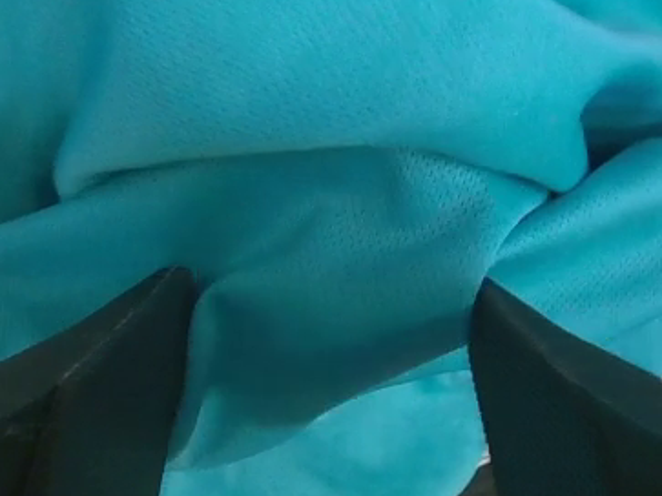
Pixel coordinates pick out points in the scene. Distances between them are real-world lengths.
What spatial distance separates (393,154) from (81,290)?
6.3cm

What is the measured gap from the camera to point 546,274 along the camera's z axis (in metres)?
0.153

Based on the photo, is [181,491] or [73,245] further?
[181,491]

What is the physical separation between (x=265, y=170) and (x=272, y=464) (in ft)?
0.423

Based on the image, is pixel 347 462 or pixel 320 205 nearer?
pixel 320 205

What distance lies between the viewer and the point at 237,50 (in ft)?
0.343

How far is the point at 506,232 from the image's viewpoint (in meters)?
0.134

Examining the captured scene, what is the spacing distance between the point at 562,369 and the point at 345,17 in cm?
5.9

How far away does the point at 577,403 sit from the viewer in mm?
84

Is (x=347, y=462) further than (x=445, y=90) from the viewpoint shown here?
Yes

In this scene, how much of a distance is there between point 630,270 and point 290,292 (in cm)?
8.1

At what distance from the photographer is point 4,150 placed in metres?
0.128

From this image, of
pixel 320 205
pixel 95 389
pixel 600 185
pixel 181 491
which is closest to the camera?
pixel 95 389

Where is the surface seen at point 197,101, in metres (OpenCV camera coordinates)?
(-0.020, -0.022, 0.107)

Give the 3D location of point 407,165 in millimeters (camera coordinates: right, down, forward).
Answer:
(13, -14, 121)

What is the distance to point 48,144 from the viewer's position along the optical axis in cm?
12.7

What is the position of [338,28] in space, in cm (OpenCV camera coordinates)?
(0.1, -3.3, 10.7)

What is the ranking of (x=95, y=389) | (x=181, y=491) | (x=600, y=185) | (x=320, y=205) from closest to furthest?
(x=95, y=389) → (x=320, y=205) → (x=600, y=185) → (x=181, y=491)

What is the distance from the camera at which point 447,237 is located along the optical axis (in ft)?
0.412

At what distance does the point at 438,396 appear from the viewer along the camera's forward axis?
25.0 centimetres

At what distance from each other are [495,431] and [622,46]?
7.6cm

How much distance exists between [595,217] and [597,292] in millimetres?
19

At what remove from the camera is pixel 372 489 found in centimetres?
23.5
